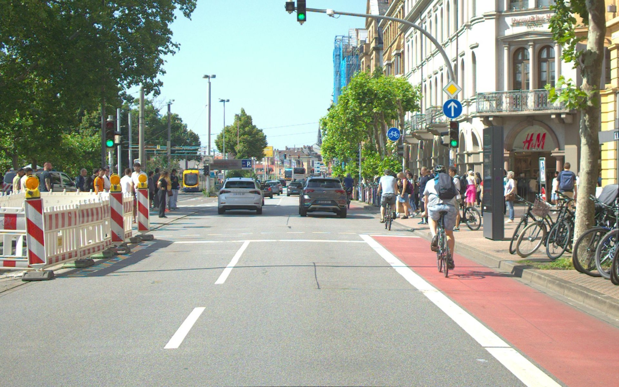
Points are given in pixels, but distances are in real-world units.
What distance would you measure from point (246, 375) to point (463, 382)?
1.63 meters

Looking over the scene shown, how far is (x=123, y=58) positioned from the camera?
4593cm

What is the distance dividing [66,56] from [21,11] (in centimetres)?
417

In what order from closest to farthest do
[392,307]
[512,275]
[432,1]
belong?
1. [392,307]
2. [512,275]
3. [432,1]

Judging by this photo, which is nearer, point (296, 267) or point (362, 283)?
point (362, 283)

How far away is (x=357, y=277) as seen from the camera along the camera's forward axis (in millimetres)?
16550

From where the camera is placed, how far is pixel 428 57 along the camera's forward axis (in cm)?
7666

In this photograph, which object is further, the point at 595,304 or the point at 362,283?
the point at 362,283

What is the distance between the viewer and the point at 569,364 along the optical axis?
9127 millimetres

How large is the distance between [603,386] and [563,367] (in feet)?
2.37

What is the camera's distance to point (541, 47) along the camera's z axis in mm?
51999

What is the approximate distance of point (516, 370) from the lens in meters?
8.72

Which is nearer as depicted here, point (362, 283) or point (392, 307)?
point (392, 307)

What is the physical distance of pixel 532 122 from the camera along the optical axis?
52.0 meters

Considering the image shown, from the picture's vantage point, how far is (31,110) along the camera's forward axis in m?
54.4

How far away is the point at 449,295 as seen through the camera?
14.1 metres

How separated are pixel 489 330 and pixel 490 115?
4216 cm

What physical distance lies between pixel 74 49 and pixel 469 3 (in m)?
23.2

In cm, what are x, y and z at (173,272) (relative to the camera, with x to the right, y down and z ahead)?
(-216, 132, 1780)

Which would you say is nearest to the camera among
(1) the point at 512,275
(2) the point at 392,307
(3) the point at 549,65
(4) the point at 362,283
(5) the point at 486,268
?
(2) the point at 392,307

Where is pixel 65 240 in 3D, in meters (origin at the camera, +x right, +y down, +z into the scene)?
(-4.02, 0.83, 18.35)

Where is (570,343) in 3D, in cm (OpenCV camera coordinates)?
(244, 142, 1024)

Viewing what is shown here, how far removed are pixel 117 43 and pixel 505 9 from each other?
62.5 feet
